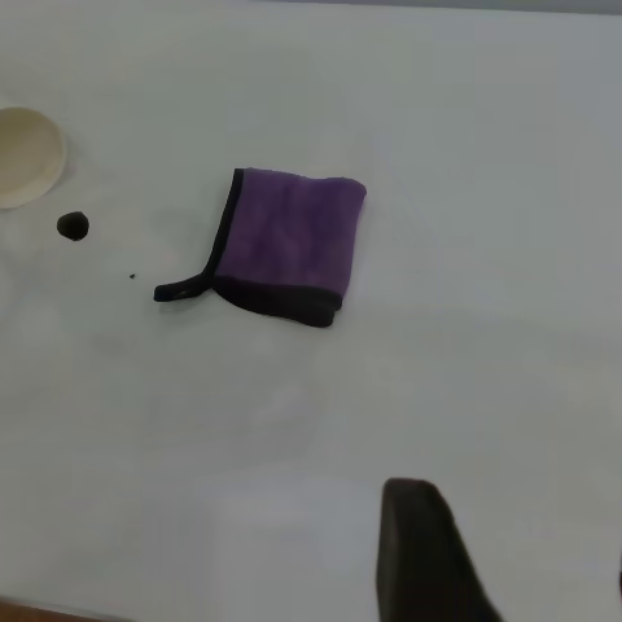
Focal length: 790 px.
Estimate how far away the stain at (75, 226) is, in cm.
66.7
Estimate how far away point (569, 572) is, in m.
0.456
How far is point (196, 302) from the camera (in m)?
0.584
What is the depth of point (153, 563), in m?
0.482
